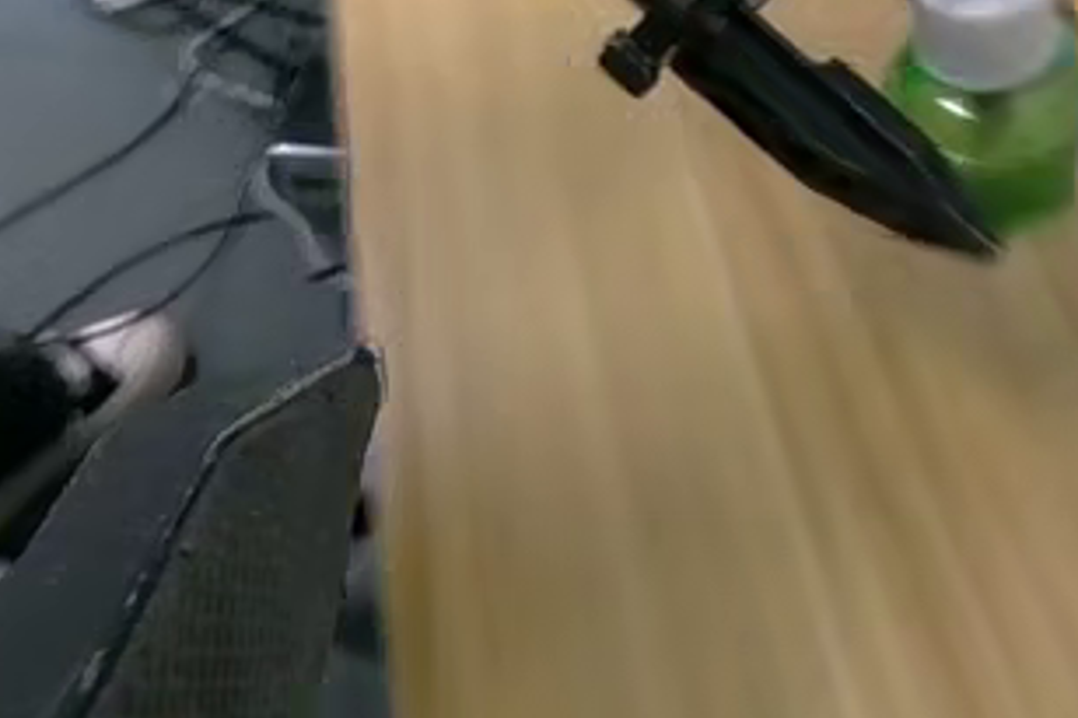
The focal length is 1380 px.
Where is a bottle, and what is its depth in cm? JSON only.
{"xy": [999, 78], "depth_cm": 29.3}
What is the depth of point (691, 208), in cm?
38.6
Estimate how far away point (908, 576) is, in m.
0.309
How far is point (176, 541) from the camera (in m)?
0.069
